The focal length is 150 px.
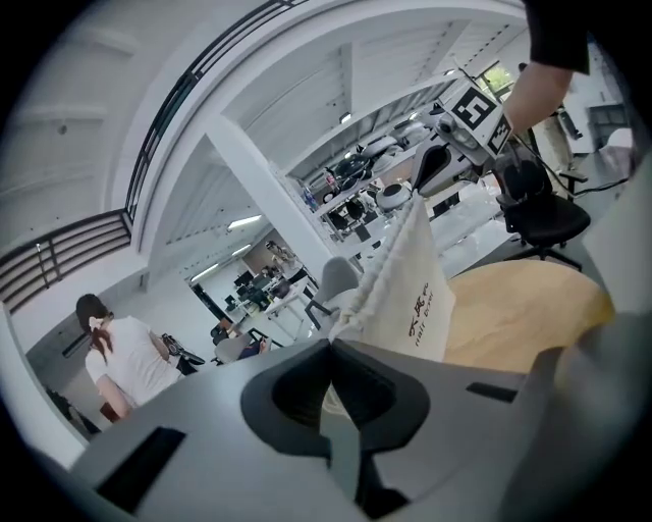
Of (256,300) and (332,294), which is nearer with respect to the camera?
(332,294)

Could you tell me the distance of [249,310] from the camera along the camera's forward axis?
17.550 feet

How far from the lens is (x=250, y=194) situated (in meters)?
1.056

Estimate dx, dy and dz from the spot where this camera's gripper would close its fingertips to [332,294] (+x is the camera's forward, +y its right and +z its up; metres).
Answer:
(1.120, 0.024, -0.200)

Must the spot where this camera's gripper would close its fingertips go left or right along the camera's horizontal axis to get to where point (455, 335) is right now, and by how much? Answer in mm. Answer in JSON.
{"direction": "right", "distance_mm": 293}

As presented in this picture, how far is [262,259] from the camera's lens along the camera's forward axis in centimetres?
533.0

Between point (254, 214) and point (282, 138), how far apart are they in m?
2.538

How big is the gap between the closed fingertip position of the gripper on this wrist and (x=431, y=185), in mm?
258

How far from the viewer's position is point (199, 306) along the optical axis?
3.042 metres

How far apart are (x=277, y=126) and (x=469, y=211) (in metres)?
2.623

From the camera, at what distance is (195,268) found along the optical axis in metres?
3.960

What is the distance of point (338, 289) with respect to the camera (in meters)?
1.204

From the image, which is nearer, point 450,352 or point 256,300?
point 450,352

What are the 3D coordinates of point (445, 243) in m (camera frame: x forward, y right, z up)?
(1.148, 1.018, 0.172)

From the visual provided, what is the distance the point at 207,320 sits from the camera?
3038mm

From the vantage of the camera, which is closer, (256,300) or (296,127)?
(296,127)

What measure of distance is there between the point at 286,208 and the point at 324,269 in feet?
1.810

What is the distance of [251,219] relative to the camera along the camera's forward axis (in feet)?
11.251

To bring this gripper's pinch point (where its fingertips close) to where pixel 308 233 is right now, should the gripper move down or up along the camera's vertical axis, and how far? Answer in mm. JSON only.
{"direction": "up", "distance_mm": 273}

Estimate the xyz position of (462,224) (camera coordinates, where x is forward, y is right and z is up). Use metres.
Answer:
(1.152, 1.243, 0.356)

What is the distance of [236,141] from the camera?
894 millimetres

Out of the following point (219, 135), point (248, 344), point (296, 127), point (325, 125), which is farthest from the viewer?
point (325, 125)

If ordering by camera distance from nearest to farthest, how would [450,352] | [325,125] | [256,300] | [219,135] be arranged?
[450,352] → [219,135] → [325,125] → [256,300]

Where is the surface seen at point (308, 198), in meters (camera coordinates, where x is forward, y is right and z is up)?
(1.168, -0.163, 0.516)

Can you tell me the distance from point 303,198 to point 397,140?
0.933 meters

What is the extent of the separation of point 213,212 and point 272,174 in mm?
2446

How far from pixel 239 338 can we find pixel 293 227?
1.399 m
